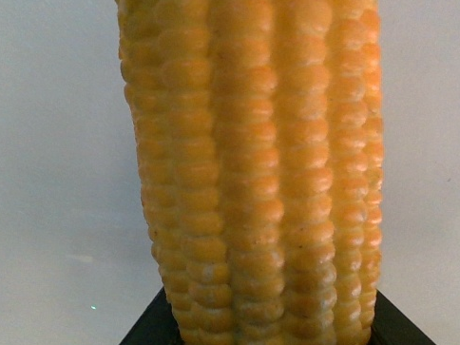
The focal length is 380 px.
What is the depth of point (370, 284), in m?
0.067
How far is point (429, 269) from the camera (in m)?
0.154
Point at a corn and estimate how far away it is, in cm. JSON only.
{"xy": [249, 50], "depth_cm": 5.4}
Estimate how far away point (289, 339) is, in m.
0.062
